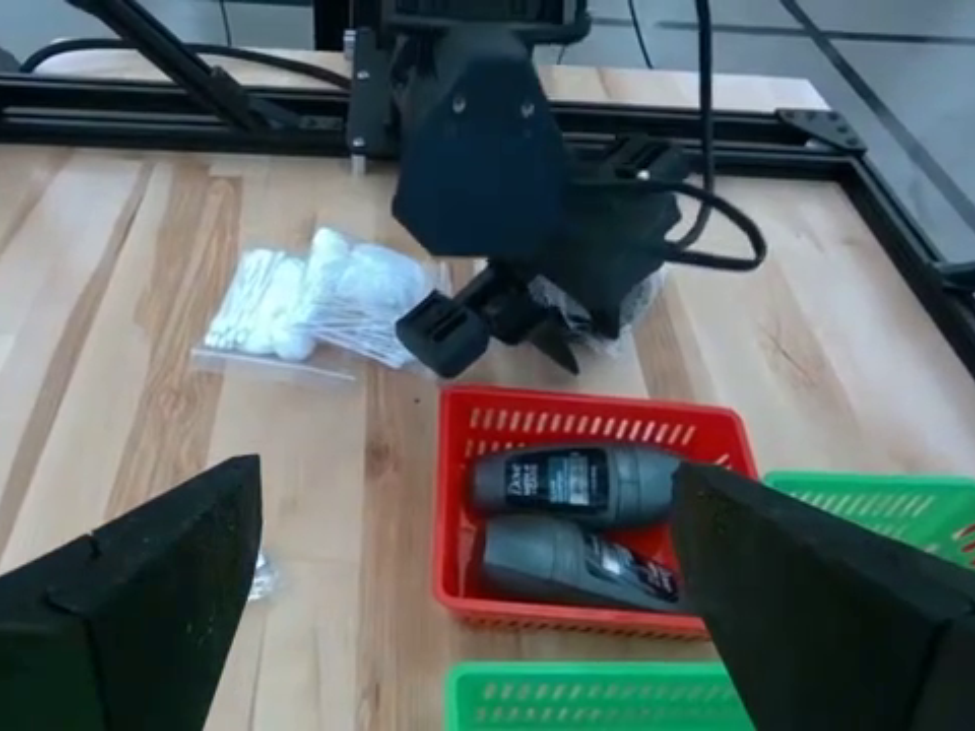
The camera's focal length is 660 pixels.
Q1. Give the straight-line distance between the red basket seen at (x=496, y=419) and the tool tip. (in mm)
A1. ~238 mm

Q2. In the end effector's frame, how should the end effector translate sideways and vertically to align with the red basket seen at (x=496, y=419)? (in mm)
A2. right 36 mm, down 90 mm

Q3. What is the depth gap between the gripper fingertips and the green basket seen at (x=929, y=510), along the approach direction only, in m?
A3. ~0.186 m

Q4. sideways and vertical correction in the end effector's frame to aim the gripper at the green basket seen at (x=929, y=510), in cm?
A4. right 25.1 cm, down 12.6 cm

